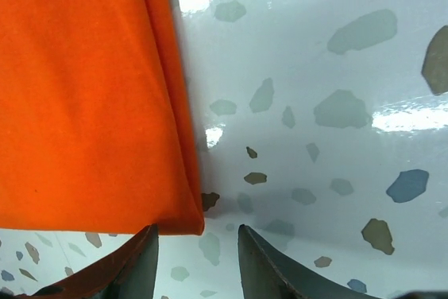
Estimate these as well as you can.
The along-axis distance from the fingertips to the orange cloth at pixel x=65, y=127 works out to 3 cm.
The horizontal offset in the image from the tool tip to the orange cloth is 6 cm left.
